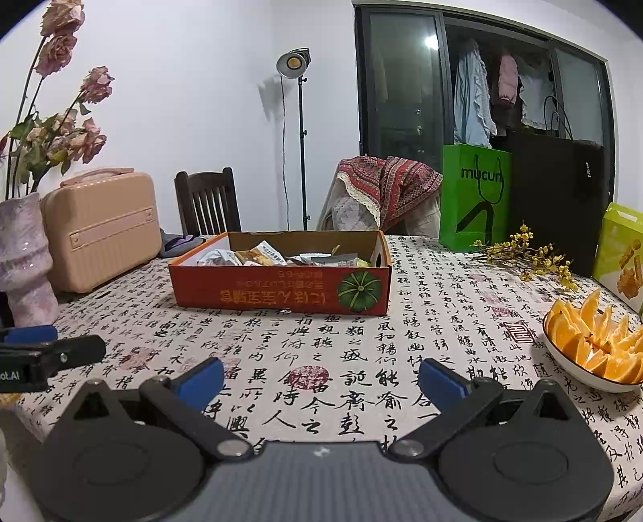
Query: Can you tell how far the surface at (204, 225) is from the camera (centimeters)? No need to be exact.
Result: 113 centimeters or so.
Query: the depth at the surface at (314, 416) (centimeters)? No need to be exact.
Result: Around 24 centimeters.
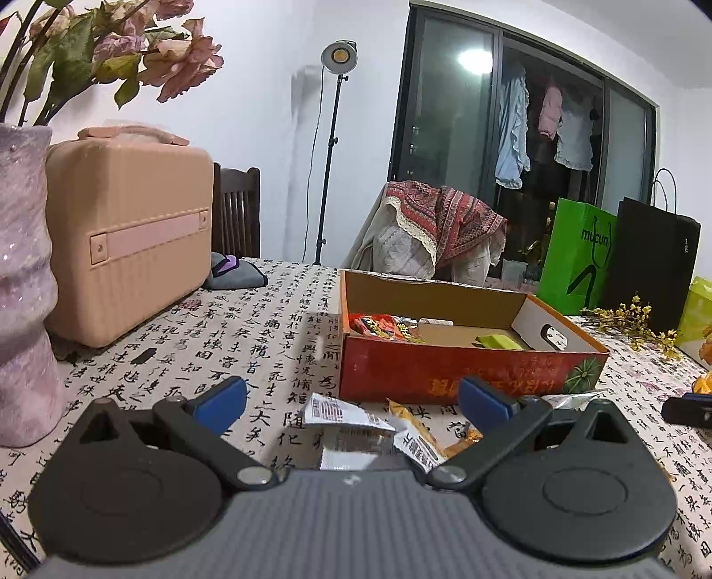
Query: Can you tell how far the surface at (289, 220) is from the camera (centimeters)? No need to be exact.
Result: 193 centimeters or so.
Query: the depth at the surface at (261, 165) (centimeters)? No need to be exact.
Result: Around 131 centimeters.
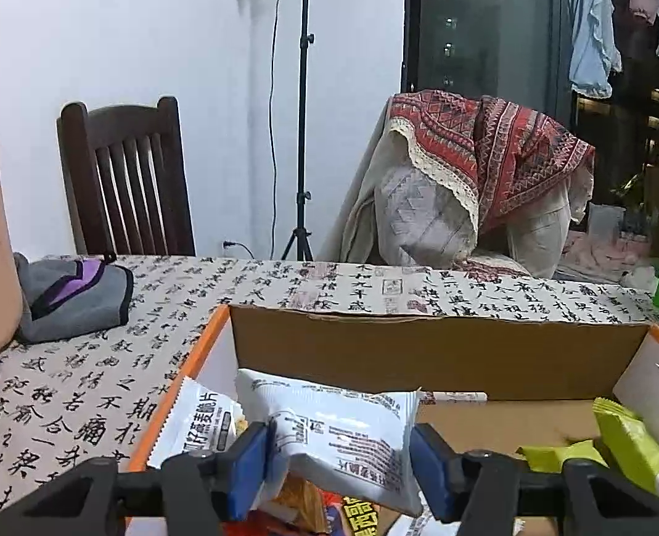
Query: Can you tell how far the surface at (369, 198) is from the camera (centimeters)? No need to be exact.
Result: 110 centimeters or so.
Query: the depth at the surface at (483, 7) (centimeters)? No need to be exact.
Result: Around 163 centimeters.
